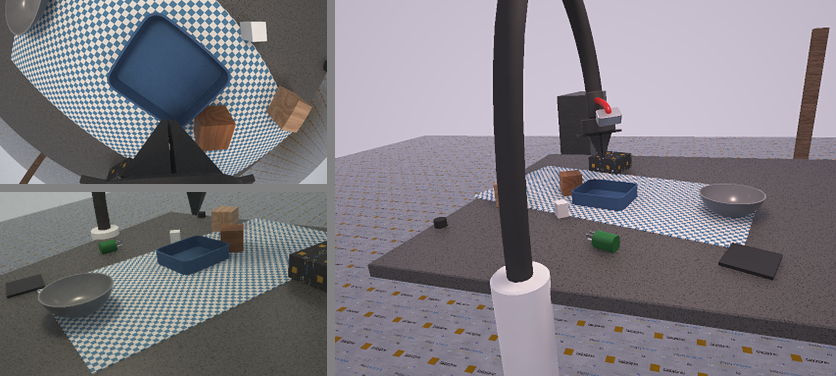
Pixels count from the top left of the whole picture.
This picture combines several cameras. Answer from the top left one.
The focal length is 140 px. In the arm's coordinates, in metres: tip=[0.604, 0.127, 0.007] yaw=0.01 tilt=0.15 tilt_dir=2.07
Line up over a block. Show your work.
Block: pixel (253, 31)
Where the gripper would land: (169, 80)
Offset right in the image ~ 0.104 m
Offset up in the image ~ 0.089 m
Image right, in the arm's axes = (cos(yaw), sin(yaw)) = (cos(0.01), sin(0.01)) = (1.000, 0.010)
Image up, in the arm's axes = (-sin(yaw), cos(yaw)) = (-0.010, 1.000)
Move = offset right * image right + offset up * image up = 0.104 * (1.000, 0.010) + 0.089 * (-0.010, 1.000) = (0.103, 0.090) m
New position = tip + move = (0.604, 0.127) + (0.103, 0.090) = (0.707, 0.217) m
Distance to move = sqrt(0.103**2 + 0.090**2) = 0.137 m
Lined up before the move (within 0.02 m)? 0.137 >= 0.02, so no
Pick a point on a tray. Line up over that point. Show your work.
Tray: pixel (167, 71)
Where the gripper would land: (169, 80)
Offset right in the image ~ -0.003 m
Offset up in the image ~ 0.013 m
Image right, in the arm's axes = (cos(yaw), sin(yaw)) = (cos(0.01), sin(0.01)) = (1.000, 0.010)
Image up, in the arm's axes = (-sin(yaw), cos(yaw)) = (-0.010, 1.000)
Move = offset right * image right + offset up * image up = -0.003 * (1.000, 0.010) + 0.013 * (-0.010, 1.000) = (-0.003, 0.013) m
New position = tip + move = (0.604, 0.127) + (-0.003, 0.013) = (0.601, 0.140) m
Distance to move = sqrt((-0.003)**2 + 0.013**2) = 0.013 m
Lined up before the move (within 0.02 m)? 0.013 < 0.02, so yes
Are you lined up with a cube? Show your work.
Cube: pixel (214, 128)
Where the gripper would land: (169, 80)
Offset right in the image ~ 0.069 m
Offset up in the image ~ -0.048 m
Image right, in the arm's axes = (cos(yaw), sin(yaw)) = (cos(0.01), sin(0.01)) = (1.000, 0.010)
Image up, in the arm's axes = (-sin(yaw), cos(yaw)) = (-0.010, 1.000)
Move = offset right * image right + offset up * image up = 0.069 * (1.000, 0.010) + (-0.048) * (-0.010, 1.000) = (0.069, -0.047) m
New position = tip + move = (0.604, 0.127) + (0.069, -0.047) = (0.673, 0.080) m
Distance to move = sqrt(0.069**2 + (-0.047)**2) = 0.083 m
Lined up (within 0.02 m)? 0.083 >= 0.02, so no
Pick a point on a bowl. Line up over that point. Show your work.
Bowl: pixel (31, 5)
Where the gripper would land: (169, 80)
Offset right in the image ~ -0.274 m
Offset up in the image ~ 0.154 m
Image right, in the arm's axes = (cos(yaw), sin(yaw)) = (cos(0.01), sin(0.01)) = (1.000, 0.010)
Image up, in the arm's axes = (-sin(yaw), cos(yaw)) = (-0.010, 1.000)
Move = offset right * image right + offset up * image up = -0.274 * (1.000, 0.010) + 0.154 * (-0.010, 1.000) = (-0.276, 0.151) m
New position = tip + move = (0.604, 0.127) + (-0.276, 0.151) = (0.328, 0.278) m
Distance to move = sqrt((-0.276)**2 + 0.151**2) = 0.315 m
Lined up before the move (within 0.02 m)? 0.315 >= 0.02, so no
